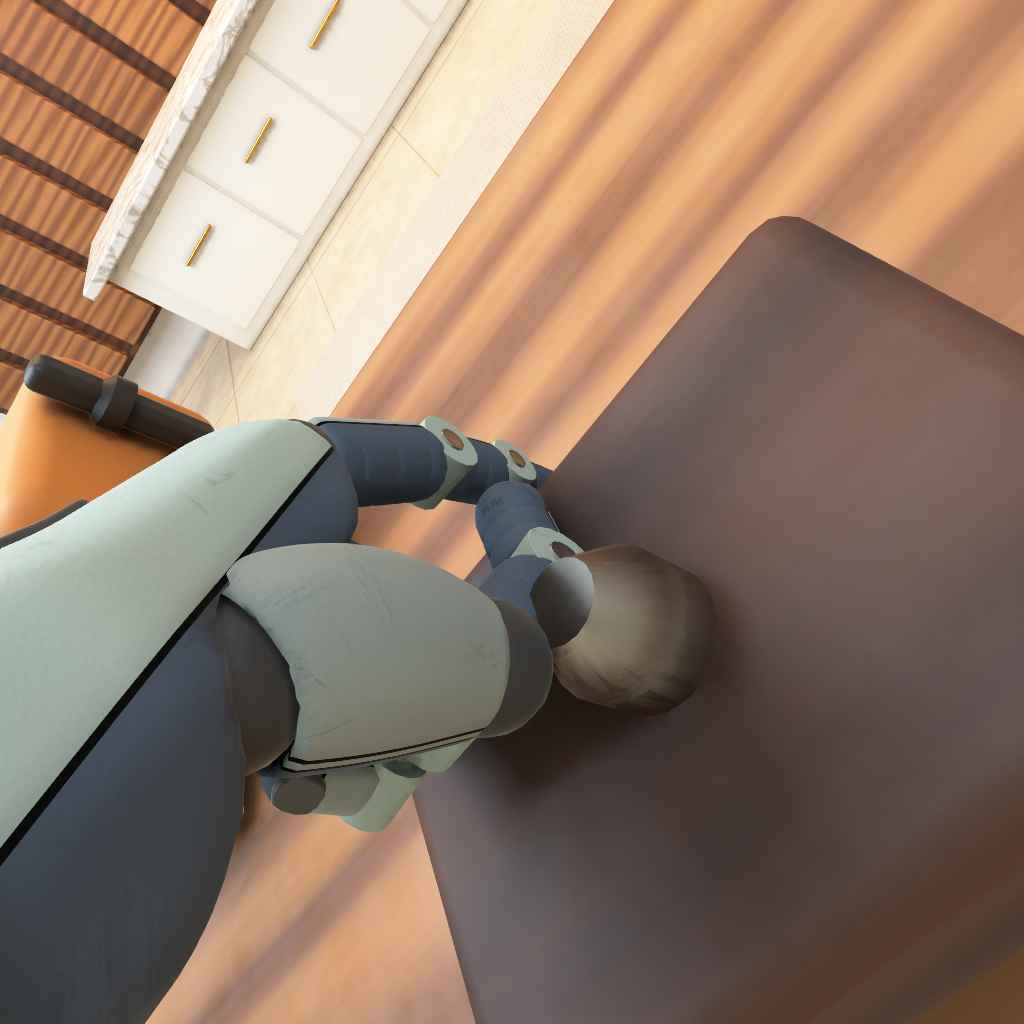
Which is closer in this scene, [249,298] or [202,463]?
[202,463]

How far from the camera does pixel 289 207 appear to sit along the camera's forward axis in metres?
3.007

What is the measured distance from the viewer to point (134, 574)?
0.073 metres

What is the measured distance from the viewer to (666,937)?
0.346 feet

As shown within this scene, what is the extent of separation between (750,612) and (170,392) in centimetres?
434.5

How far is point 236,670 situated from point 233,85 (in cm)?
315.5

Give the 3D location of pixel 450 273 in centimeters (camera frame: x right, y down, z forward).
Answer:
(-3.0, -11.7, 39.4)

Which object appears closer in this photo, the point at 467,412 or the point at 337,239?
the point at 467,412

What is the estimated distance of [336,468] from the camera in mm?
113

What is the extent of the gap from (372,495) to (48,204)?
12.629 ft

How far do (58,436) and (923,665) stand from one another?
331mm

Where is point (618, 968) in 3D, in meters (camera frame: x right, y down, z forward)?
(0.014, 0.062, 0.109)

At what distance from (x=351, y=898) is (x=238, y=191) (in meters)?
3.086

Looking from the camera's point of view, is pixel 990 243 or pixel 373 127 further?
pixel 373 127

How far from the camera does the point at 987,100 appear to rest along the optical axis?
0.202m

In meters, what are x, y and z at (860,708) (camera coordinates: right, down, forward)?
(0.042, 0.024, 0.097)

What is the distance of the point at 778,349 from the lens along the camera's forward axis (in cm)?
12.6

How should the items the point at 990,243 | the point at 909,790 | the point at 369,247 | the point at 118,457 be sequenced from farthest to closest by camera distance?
the point at 369,247 > the point at 118,457 > the point at 990,243 > the point at 909,790

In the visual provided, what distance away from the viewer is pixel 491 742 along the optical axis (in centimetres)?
14.3

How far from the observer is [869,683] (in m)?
0.097

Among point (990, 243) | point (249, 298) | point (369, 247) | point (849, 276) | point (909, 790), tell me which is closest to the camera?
point (909, 790)

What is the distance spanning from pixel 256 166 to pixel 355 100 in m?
0.427

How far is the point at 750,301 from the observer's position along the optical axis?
13.4 cm
